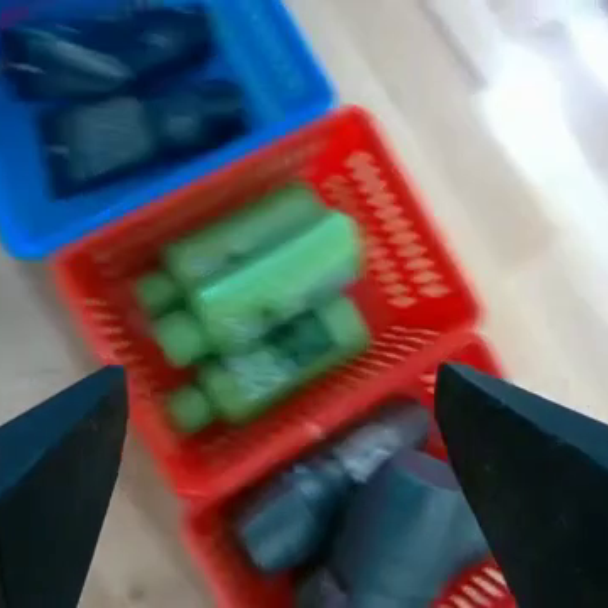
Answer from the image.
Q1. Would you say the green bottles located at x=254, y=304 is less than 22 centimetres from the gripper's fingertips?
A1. Yes.

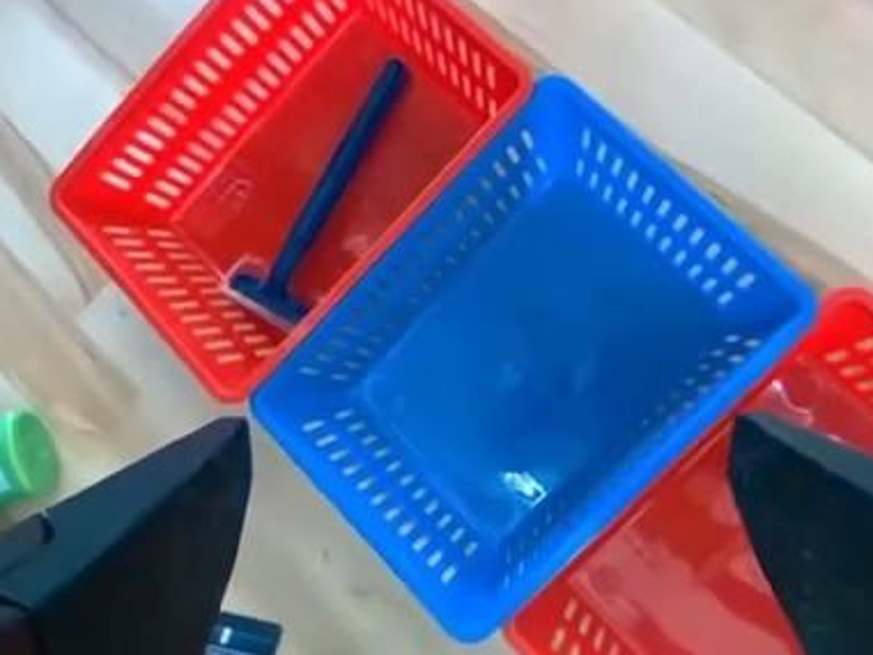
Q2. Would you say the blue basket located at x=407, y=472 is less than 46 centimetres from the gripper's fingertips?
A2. Yes.

